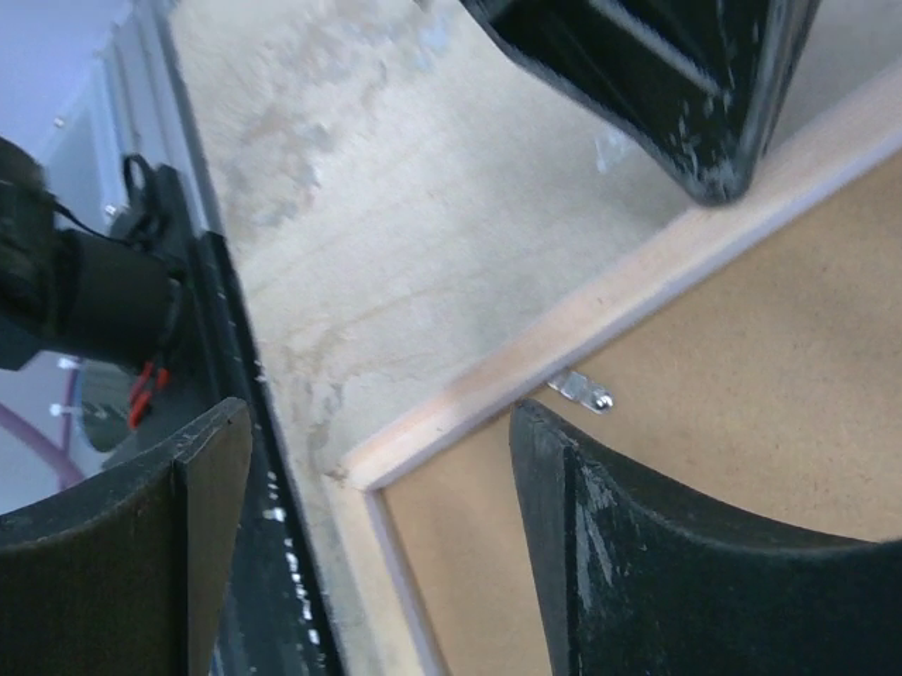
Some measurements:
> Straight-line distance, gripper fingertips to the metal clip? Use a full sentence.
The gap between the jaw tips and the metal clip is about 2.7in.
